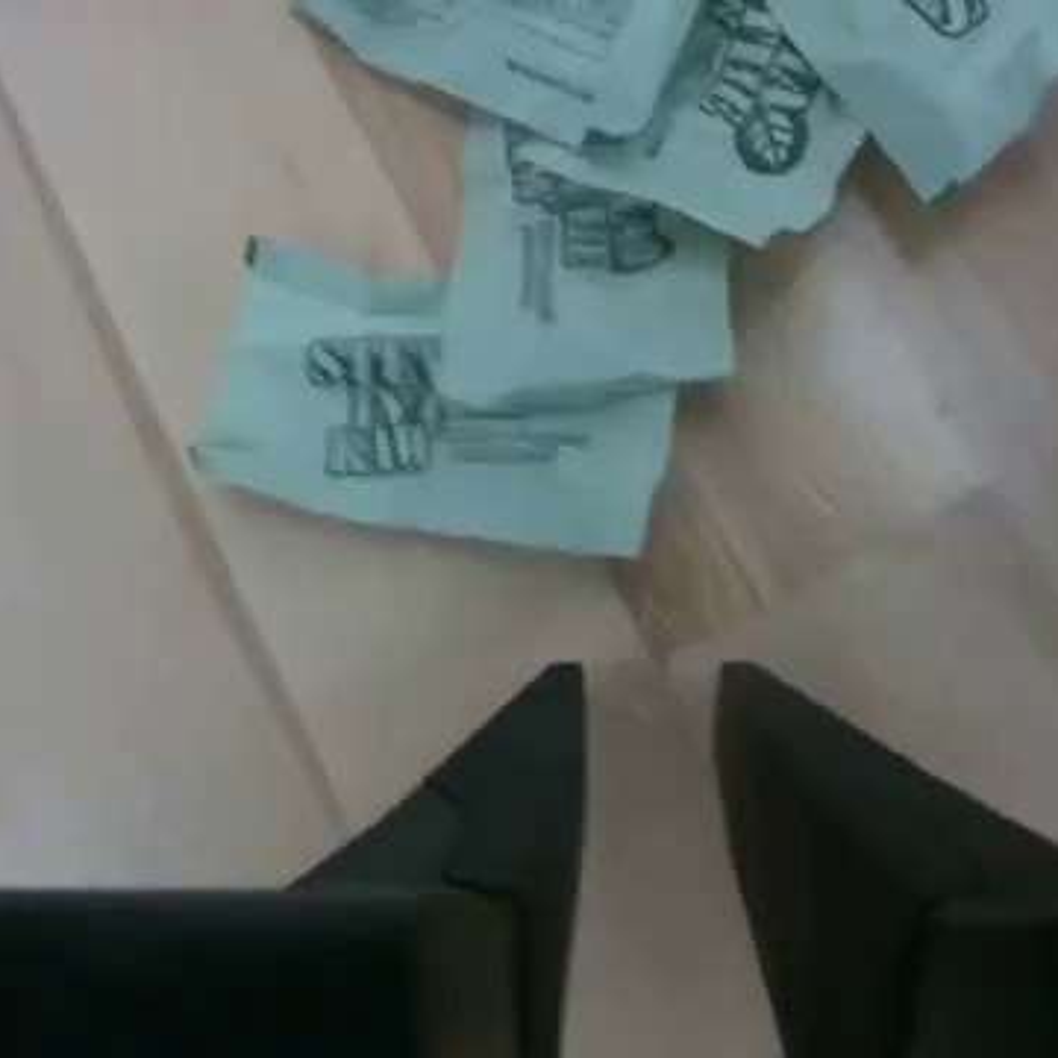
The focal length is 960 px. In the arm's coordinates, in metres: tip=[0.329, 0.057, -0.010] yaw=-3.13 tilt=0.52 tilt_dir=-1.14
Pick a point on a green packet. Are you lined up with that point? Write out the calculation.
Green packet: pixel (339, 436)
Spot straight below the gripper: (654, 694)
Offset right in the image ≈ -0.041 m
Offset up in the image ≈ 0.031 m
Image right, in the arm's axes = (cos(yaw), sin(yaw)) = (cos(-3.13), sin(-3.13)) = (-1.000, -0.012)
Image up, in the arm's axes = (-sin(yaw), cos(yaw)) = (0.012, -1.000)
Move = offset right × image right + offset up × image up = -0.041 × (-1.000, -0.012) + 0.031 × (0.012, -1.000) = (0.041, -0.031) m
New position = tip + move = (0.329, 0.057) + (0.041, -0.031) = (0.370, 0.026) m
Distance to move = √(0.041² + (-0.031)²) = 0.051 m
Lined up (within 0.02 m)? 0.051 ≥ 0.02, so no
